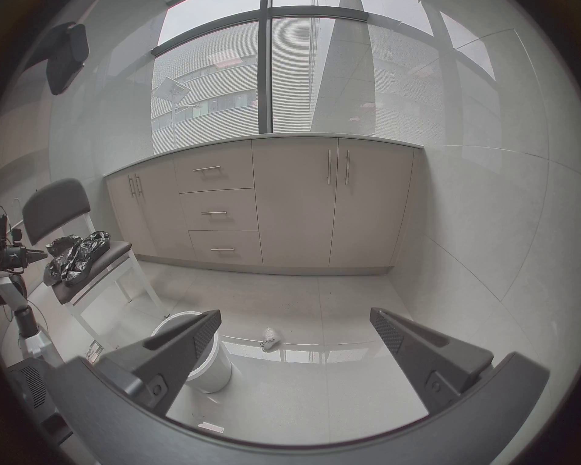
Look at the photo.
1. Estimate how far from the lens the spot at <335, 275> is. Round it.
97 cm or so.
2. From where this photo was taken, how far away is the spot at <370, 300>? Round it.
Looks like 76 cm.
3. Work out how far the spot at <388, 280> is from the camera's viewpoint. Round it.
Estimated at 89 cm.
